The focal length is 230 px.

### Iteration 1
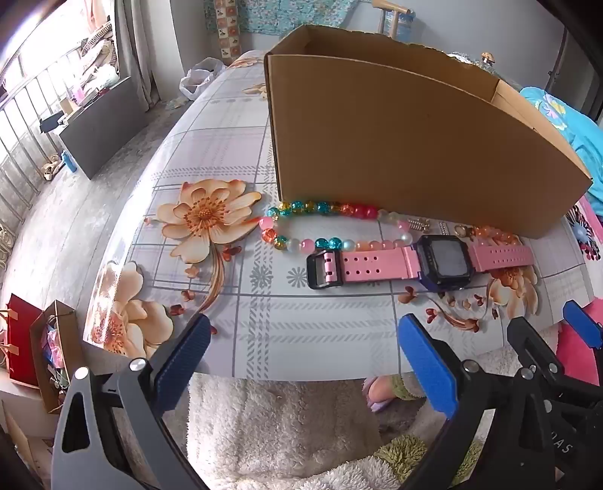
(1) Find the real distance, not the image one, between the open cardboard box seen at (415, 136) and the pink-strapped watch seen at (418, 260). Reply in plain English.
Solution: A string stretched from the open cardboard box seen at (415, 136) to the pink-strapped watch seen at (418, 260) would measure 0.082 m.
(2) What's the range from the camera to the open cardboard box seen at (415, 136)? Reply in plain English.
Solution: From the viewpoint of this photo, the open cardboard box seen at (415, 136) is 0.119 m away.
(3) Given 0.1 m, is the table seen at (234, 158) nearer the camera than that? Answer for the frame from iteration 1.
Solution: No.

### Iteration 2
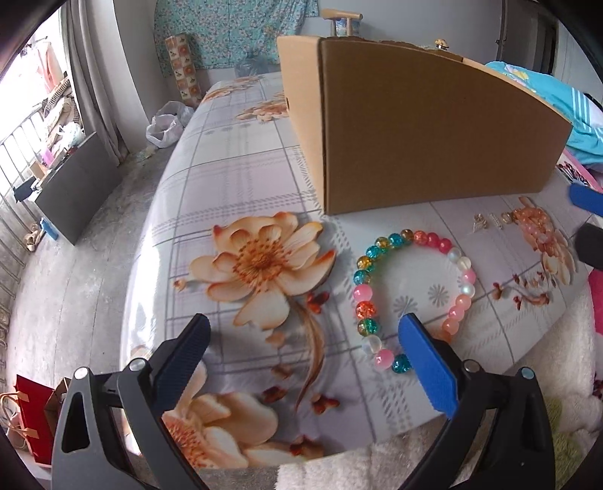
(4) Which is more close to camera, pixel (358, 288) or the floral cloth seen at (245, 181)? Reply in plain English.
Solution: From the camera's viewpoint, the closer of pixel (358, 288) and the floral cloth seen at (245, 181) is pixel (358, 288).
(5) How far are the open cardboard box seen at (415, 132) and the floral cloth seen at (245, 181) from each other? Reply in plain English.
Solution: As the crow flies, the open cardboard box seen at (415, 132) to the floral cloth seen at (245, 181) is 0.140 m.
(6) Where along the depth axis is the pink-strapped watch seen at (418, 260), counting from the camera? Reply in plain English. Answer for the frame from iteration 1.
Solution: Measured from the camera, the pink-strapped watch seen at (418, 260) is 0.143 m away.
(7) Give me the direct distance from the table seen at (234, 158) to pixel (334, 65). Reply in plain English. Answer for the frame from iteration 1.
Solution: The vector from the table seen at (234, 158) to pixel (334, 65) has a length of 0.141 m.
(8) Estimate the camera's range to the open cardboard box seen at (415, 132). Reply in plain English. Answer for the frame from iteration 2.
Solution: The distance from the camera to the open cardboard box seen at (415, 132) is 0.111 m.
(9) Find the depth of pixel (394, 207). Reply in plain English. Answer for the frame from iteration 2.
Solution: The camera's distance to pixel (394, 207) comes out to 0.162 m.
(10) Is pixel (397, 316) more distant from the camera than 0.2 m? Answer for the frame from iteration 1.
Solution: No.
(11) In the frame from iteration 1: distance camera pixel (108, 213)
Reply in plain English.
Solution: The z-distance from the camera to pixel (108, 213) is 0.777 m.
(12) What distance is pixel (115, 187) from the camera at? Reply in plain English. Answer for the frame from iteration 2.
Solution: From where the picture was taken, pixel (115, 187) is about 1.096 m away.
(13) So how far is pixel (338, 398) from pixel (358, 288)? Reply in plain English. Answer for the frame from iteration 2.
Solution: The distance separating pixel (338, 398) and pixel (358, 288) is roughly 0.061 m.
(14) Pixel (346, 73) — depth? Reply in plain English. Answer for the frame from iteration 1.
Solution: Pixel (346, 73) lies at roughly 0.095 m from the camera.
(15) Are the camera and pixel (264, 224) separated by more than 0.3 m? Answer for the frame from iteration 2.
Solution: No.
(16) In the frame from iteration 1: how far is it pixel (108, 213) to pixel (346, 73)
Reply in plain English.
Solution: The segment joining pixel (108, 213) and pixel (346, 73) has a length of 1.141 m.
